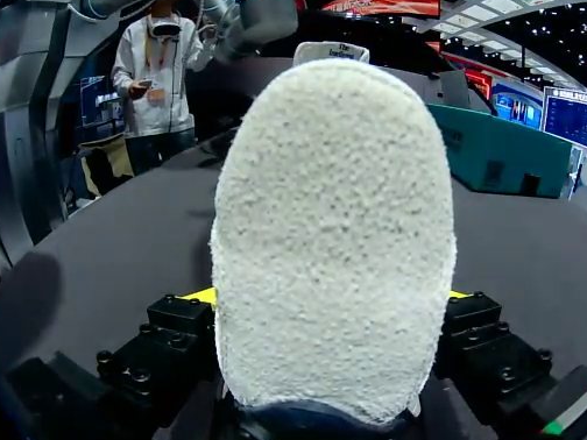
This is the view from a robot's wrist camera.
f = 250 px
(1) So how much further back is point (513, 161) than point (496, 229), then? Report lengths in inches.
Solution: 2.8 inches
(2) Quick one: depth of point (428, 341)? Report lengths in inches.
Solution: 2.0 inches
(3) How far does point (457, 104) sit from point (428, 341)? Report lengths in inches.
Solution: 36.5 inches
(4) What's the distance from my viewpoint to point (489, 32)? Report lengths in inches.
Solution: 143.4 inches
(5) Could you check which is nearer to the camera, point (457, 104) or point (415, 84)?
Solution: point (457, 104)
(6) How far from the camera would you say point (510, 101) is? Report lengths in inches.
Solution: 163.8 inches
